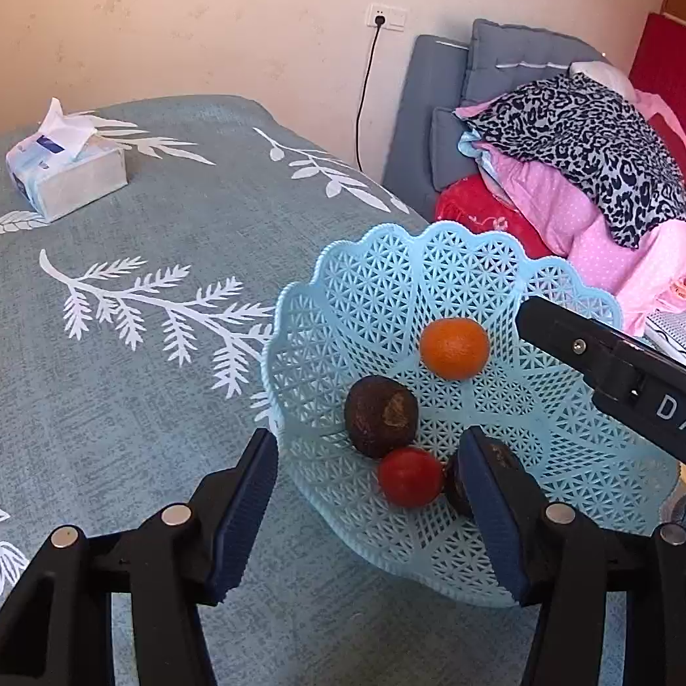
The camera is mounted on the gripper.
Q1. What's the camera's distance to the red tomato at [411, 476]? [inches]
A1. It's about 6.3 inches away.

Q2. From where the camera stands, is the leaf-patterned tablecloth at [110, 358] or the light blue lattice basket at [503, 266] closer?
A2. It looks like the leaf-patterned tablecloth is nearer.

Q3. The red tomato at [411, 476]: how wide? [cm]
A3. Close to 2.8 centimeters.

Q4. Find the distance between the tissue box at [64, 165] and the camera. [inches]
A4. About 9.5 inches.

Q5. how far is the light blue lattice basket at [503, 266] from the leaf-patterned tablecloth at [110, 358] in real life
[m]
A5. Straight line: 0.247 meters.

